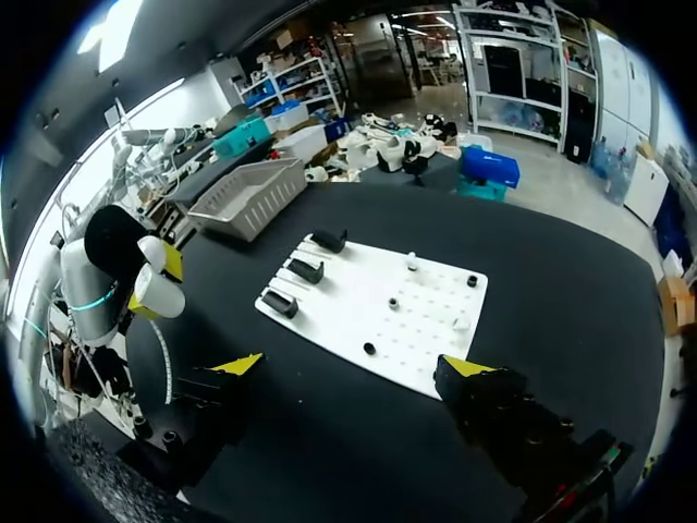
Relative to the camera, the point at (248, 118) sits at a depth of 285.3 cm.
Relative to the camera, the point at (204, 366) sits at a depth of 29.4 cm.
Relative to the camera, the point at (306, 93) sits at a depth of 288.4 cm.
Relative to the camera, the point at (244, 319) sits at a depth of 33.1 cm.
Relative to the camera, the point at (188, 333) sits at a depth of 34.7 cm.
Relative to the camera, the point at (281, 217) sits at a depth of 48.8 cm.
